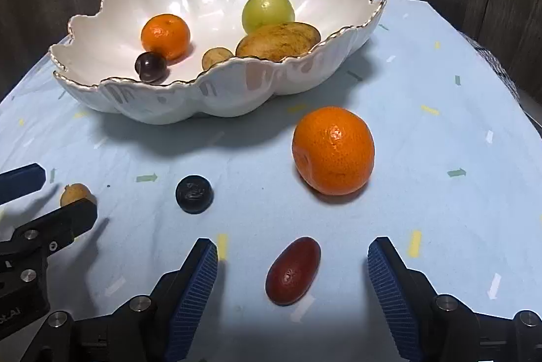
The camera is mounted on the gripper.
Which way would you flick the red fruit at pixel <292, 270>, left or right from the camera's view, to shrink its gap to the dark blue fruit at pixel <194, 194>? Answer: left
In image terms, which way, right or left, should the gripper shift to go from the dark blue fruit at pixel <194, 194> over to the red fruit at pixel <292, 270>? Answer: right
